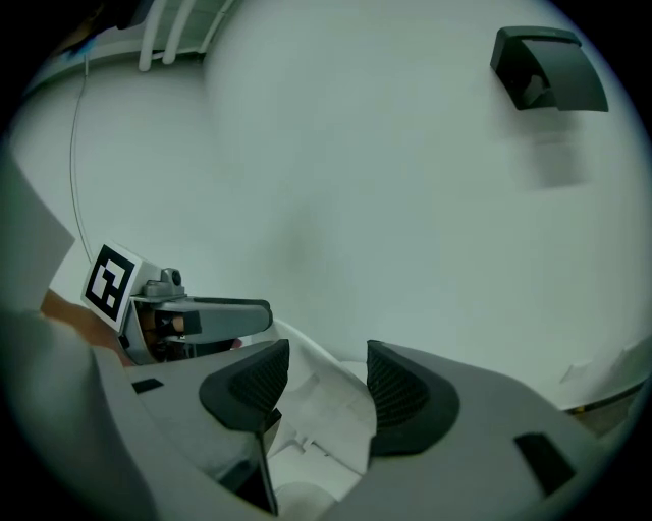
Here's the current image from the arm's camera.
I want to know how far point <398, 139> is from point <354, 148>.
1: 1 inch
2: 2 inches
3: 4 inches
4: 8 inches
3: 4 inches
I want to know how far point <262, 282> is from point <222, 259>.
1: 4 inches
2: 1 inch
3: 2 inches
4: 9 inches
4: 9 inches
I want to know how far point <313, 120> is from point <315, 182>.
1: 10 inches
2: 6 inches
2: 6 inches
